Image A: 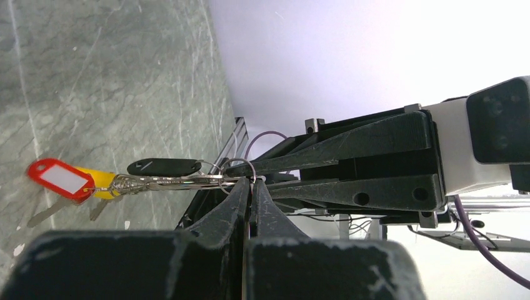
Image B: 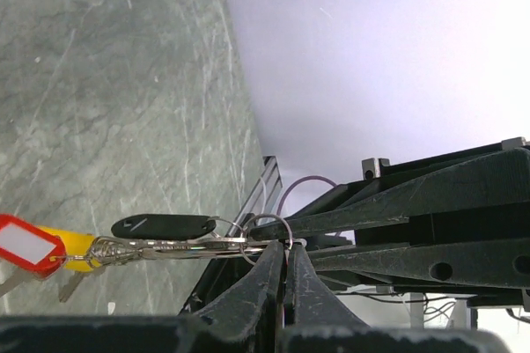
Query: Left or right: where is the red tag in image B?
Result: left
